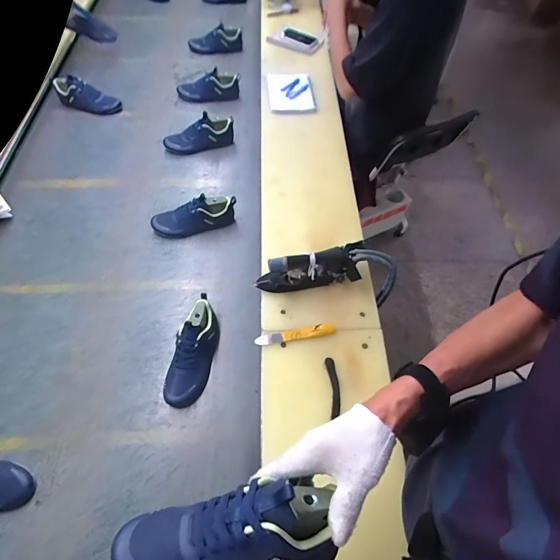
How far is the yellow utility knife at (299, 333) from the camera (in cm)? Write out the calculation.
Opposite edges: (255, 343), (336, 329)
True span parallel to the image plane ≈ 17.9 cm
Span in the image = √((336 - 255)² + (343 - 329)²) = 82 px
Focal length ≈ 330 px
Depth = focal length · true span / span in the image = 330 · 17.9 / 82 = 72.0 cm
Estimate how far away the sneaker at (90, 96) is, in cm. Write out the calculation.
Opposite edges: (53, 79), (119, 112)
True span parallel to the image plane ≈ 26.7 cm
Span in the image = √((119 - 53)² + (112 - 79)²) = 74 px
Depth = focal length · true span / span in the image = 330 · 26.7 / 74 = 119.1 cm
